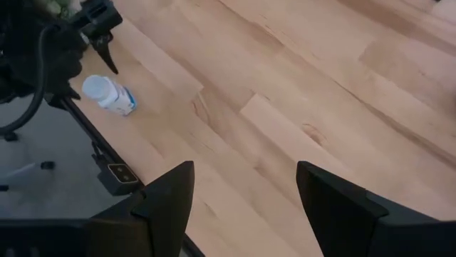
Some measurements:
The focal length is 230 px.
| the white bottle grip opening | 4.7 cm |
| the white bottle tip-to-tip length | 9.2 cm |
| depth reading for the white bottle | 37.3 cm |
